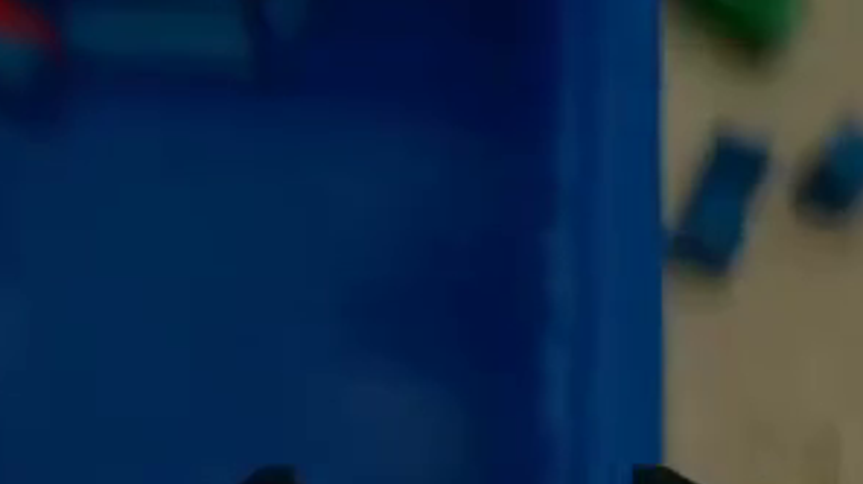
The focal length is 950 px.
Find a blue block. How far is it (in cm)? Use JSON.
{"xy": [709, 231], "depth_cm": 42.5}
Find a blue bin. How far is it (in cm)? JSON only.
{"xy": [185, 281], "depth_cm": 42.8}
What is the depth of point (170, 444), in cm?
40.0
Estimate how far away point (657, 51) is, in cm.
23.1
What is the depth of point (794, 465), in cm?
40.0
